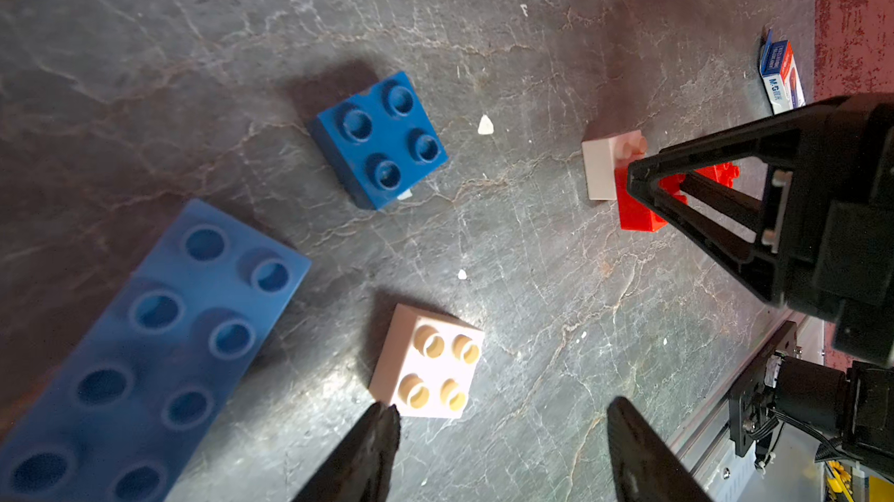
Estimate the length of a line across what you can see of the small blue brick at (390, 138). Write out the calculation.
True size ≈ 3.4 cm
Edges: (334, 169), (428, 119)
Size in pixels = √((428 − 334)² + (169 − 119)²) = 106 px
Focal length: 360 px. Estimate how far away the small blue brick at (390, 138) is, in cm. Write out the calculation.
Depth = focal length × true size / size in pixels = 360 × 3.4 / 106 = 11.5 cm
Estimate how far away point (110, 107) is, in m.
0.09
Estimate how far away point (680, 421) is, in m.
0.30
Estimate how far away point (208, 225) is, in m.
0.08
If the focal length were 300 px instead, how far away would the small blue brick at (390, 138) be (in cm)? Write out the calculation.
Depth = focal length × true size / size in pixels = 300 × 3.4 / 106 = 9.6 cm
